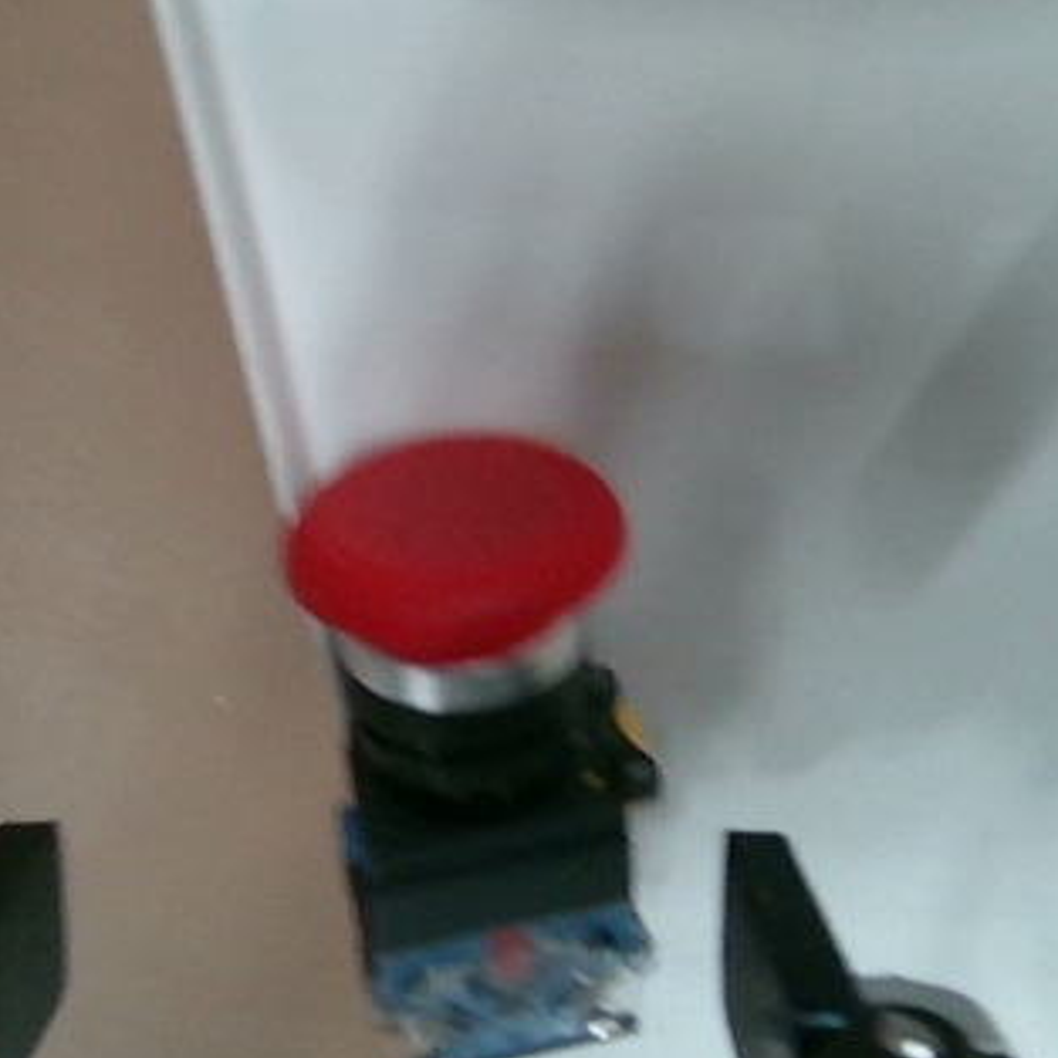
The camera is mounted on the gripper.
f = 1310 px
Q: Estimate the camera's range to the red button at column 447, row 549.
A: The red button at column 447, row 549 sits about 24.0 cm away.
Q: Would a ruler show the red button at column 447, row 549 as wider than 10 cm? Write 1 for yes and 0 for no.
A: 0
